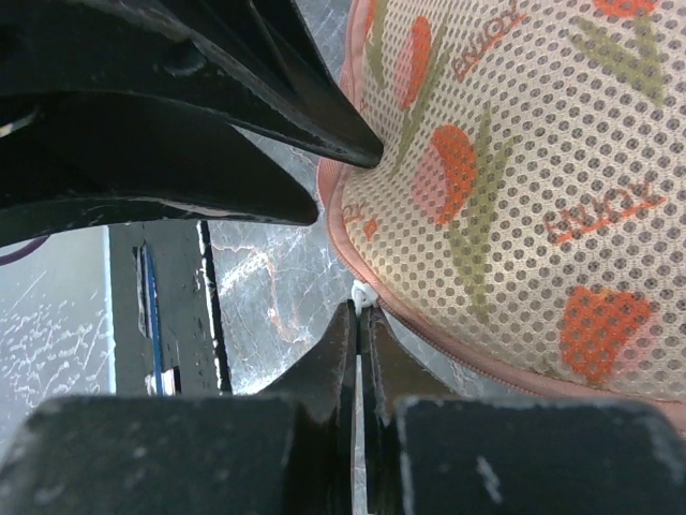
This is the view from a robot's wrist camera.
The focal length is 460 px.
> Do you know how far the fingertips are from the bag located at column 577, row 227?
7.3 centimetres
